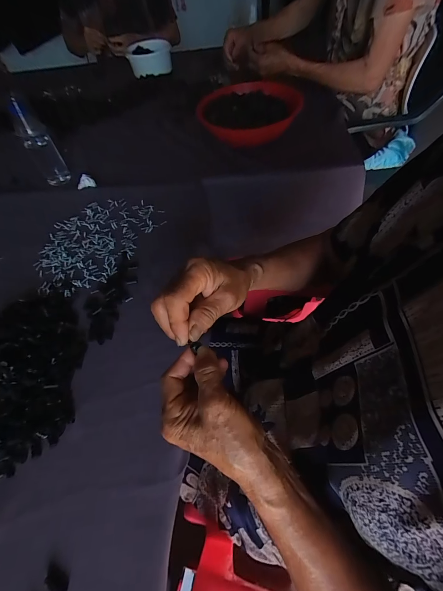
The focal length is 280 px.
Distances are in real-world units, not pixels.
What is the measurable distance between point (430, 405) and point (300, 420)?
16.0 centimetres

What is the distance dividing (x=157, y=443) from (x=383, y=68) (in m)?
0.936

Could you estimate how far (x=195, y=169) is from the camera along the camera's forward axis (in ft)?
2.859

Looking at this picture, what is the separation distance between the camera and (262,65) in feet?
2.349

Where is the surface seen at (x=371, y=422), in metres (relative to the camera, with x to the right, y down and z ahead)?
(0.115, 0.097, 0.211)

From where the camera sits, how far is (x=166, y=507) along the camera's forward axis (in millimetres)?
302

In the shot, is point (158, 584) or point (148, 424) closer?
point (158, 584)

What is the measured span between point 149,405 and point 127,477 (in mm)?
81

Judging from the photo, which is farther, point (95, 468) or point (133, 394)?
point (133, 394)

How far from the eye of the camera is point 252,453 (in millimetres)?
203

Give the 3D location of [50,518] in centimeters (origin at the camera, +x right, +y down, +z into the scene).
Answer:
(-18.7, 24.4, 30.3)

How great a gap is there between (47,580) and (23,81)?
1.484 meters

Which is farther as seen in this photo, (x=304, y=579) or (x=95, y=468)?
(x=95, y=468)

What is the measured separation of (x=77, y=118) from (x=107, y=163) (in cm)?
29.3

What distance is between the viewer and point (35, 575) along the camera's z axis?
0.907ft

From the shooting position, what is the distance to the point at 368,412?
0.217m

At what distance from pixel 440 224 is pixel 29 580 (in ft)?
1.638

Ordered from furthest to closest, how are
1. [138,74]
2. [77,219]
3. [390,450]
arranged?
[138,74] → [77,219] → [390,450]

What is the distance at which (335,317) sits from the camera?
292 millimetres

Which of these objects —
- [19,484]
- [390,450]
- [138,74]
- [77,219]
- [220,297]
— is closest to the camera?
[390,450]

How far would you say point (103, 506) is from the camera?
0.999 feet

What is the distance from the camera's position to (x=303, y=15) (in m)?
0.839

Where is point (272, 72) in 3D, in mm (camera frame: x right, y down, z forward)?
(134, -585, 726)
